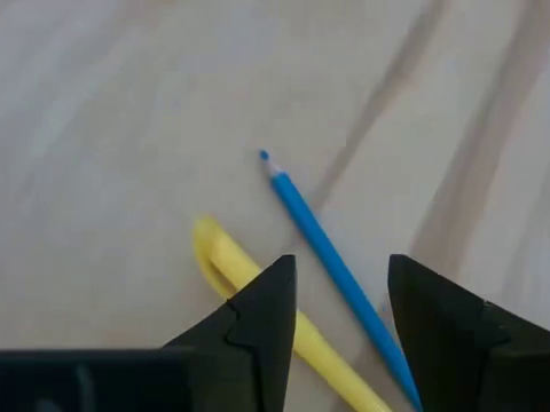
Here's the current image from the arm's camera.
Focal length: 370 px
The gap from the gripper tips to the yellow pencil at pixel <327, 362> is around 0.046 m.
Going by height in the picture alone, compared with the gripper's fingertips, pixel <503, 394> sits lower.
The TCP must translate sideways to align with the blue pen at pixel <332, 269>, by 0.002 m to the left.
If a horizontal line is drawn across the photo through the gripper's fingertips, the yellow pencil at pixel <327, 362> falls below it.
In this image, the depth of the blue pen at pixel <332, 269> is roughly 0.147 m.
